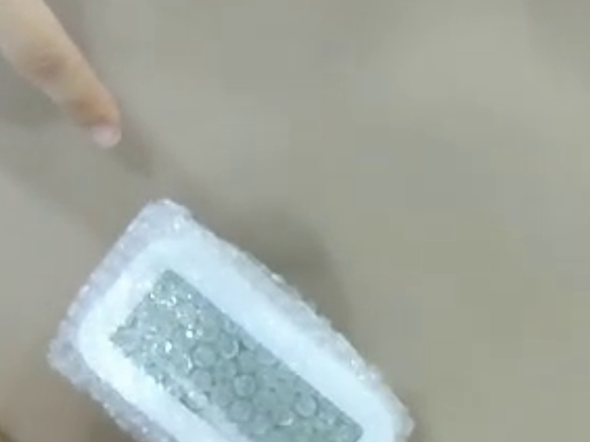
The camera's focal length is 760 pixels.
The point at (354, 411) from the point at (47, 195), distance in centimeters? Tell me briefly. Around 19.5 cm.
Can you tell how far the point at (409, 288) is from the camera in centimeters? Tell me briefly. About 37.6 cm.
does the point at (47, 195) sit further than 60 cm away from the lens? no
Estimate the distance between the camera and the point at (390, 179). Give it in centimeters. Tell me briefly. Close to 38.5 cm.
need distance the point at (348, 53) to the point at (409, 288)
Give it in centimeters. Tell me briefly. Around 12.7 cm.
